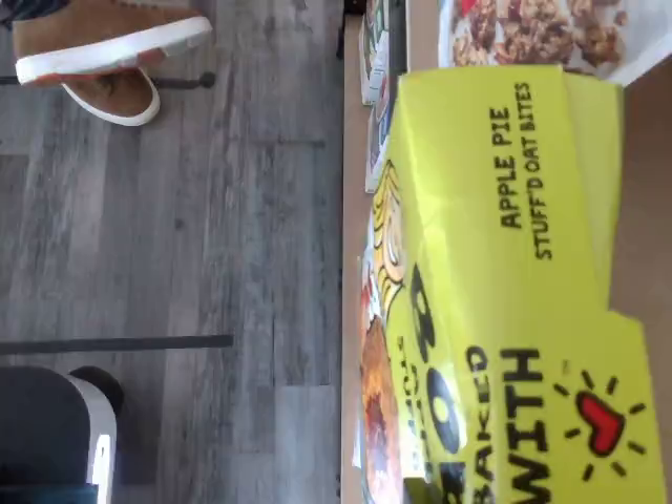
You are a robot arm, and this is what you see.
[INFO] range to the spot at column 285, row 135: 43.8 inches
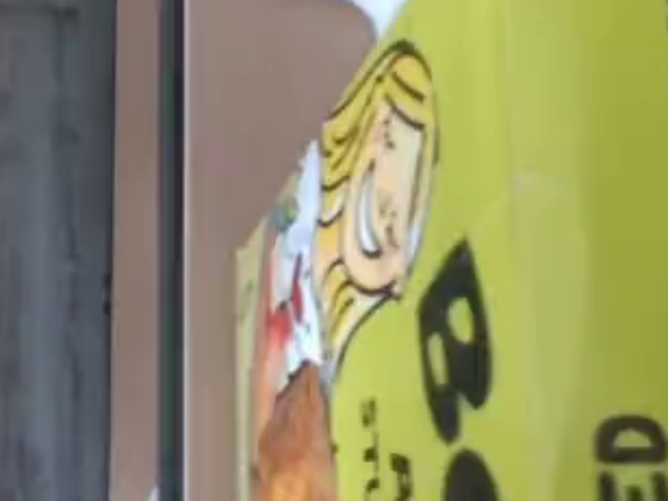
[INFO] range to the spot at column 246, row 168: 11.6 inches
